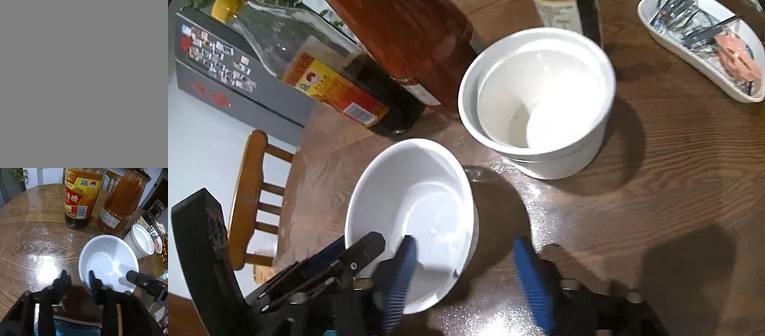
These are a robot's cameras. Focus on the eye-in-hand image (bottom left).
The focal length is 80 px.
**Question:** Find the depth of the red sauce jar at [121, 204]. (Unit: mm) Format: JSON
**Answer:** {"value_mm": 120}

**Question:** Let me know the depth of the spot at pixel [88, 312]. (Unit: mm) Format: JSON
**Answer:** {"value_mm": 124}

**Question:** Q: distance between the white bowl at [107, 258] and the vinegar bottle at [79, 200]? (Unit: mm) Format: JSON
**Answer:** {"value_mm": 131}

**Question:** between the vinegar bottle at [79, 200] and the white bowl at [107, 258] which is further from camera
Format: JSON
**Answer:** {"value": "white bowl"}

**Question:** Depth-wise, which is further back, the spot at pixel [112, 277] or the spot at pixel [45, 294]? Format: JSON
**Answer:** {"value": "spot at pixel [112, 277]"}

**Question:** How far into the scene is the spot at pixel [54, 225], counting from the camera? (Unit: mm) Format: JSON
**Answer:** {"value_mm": 186}

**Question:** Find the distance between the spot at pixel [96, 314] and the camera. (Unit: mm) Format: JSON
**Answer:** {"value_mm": 123}

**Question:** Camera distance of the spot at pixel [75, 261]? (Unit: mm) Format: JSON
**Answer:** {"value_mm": 161}

